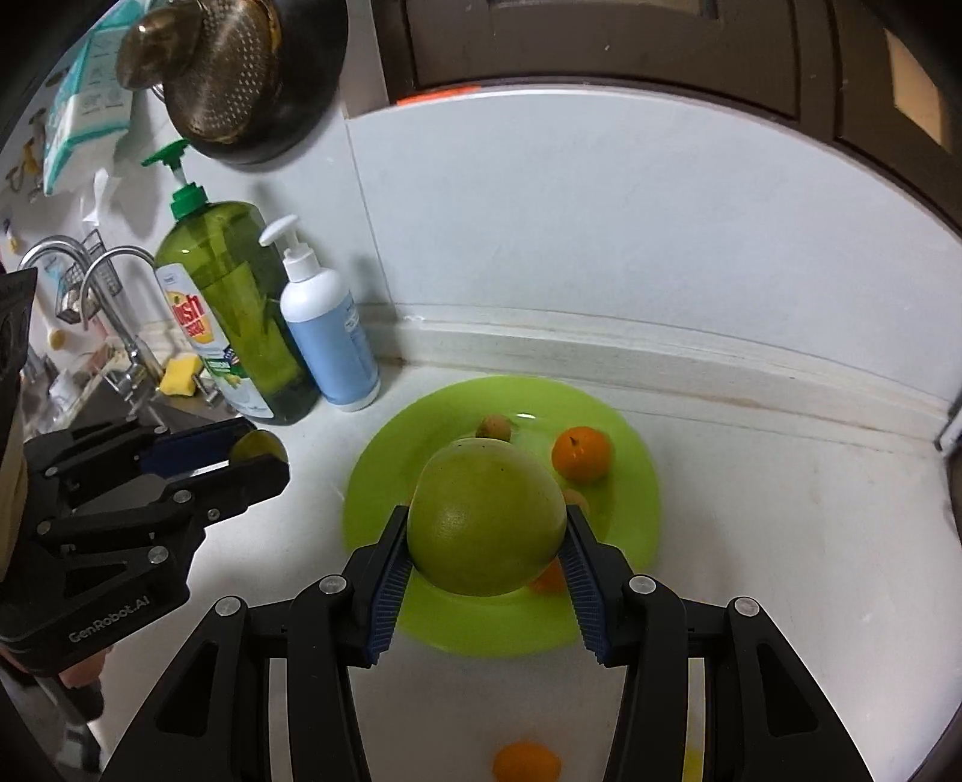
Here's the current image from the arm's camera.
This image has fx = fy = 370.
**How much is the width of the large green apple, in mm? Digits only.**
47

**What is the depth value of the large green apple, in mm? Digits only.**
91

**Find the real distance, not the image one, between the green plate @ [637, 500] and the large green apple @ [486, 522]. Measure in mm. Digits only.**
176

